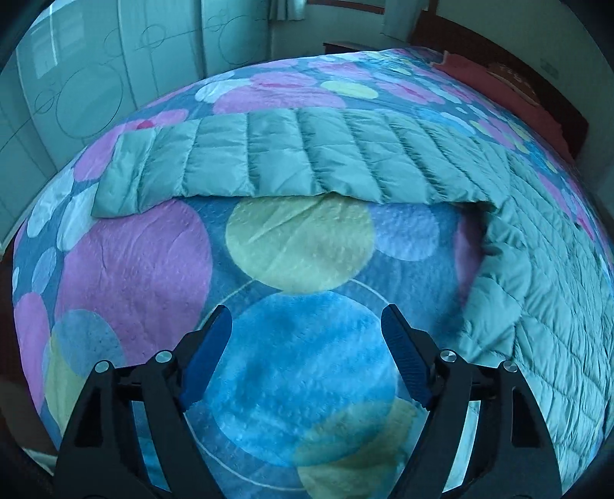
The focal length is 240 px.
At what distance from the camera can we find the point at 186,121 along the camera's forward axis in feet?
0.683

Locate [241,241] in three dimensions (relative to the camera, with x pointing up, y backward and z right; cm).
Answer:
(0.5, -15.6, -4.5)

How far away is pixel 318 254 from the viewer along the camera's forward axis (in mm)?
158

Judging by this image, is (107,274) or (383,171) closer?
(107,274)

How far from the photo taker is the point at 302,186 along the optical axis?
16.7cm

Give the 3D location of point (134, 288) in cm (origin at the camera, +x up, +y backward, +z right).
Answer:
(-2.7, -12.8, -11.7)

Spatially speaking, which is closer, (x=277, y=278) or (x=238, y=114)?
(x=277, y=278)

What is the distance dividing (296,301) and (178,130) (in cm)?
20.8

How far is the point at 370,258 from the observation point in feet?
0.526

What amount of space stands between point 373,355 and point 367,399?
0.089 feet

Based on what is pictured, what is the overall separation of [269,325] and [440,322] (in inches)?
4.53

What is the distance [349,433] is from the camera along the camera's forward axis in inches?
3.93

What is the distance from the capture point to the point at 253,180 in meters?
0.168

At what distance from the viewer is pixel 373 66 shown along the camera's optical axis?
510mm

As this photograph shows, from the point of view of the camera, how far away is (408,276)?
0.156m

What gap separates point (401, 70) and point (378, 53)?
236 mm

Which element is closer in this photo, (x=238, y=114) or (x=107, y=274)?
(x=107, y=274)
